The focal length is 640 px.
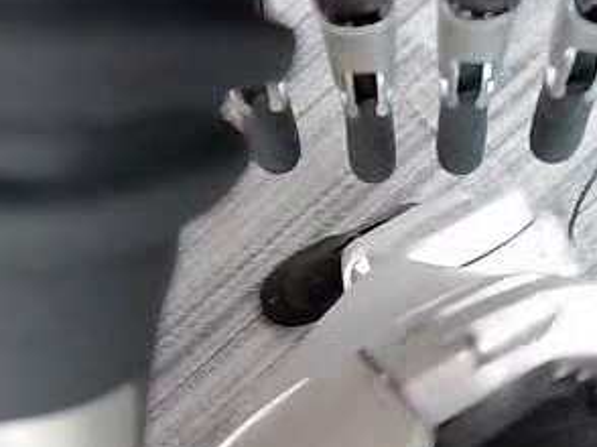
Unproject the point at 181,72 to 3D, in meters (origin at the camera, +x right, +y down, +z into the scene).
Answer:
(-0.010, -0.012, 0.059)

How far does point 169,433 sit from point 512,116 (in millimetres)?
398

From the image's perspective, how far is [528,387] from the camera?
0.10 meters

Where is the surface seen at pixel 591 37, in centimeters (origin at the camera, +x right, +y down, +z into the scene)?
(6.3, -3.9, 14.2)

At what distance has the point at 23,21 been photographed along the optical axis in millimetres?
49

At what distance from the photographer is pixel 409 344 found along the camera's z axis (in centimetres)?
12.5

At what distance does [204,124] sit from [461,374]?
0.229 feet

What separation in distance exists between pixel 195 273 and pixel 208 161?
0.49m

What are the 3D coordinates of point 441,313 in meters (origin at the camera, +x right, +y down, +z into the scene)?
(0.030, 0.019, 0.133)

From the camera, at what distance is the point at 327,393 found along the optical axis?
0.11m

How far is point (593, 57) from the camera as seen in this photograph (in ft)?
0.49

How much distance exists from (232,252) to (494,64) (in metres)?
0.40

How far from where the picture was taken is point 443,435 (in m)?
0.10

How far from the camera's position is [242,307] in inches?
21.33

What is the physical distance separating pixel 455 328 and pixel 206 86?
80 millimetres

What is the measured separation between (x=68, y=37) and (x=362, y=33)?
0.11m

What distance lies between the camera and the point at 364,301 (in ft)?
0.63

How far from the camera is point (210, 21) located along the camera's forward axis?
0.195 feet
